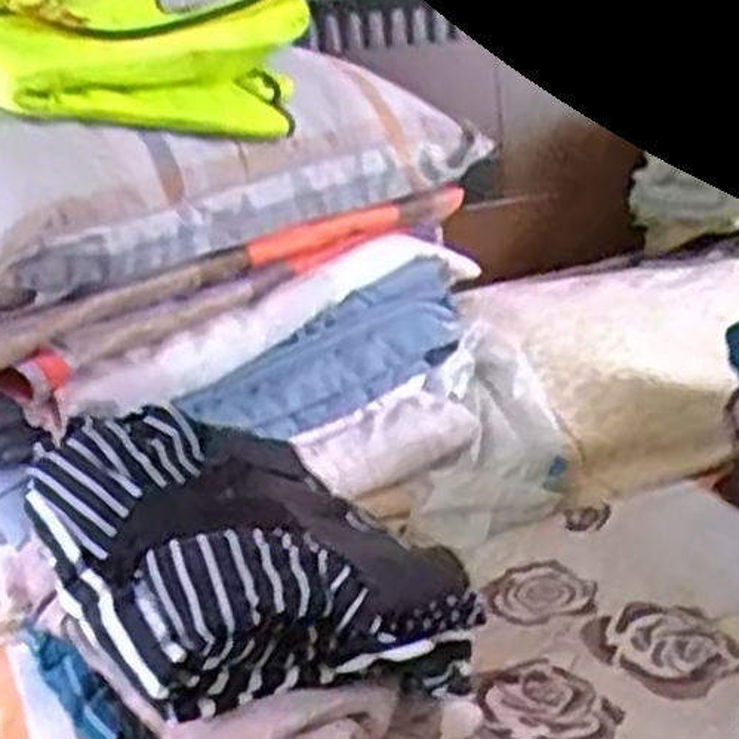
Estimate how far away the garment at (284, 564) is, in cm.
73.9
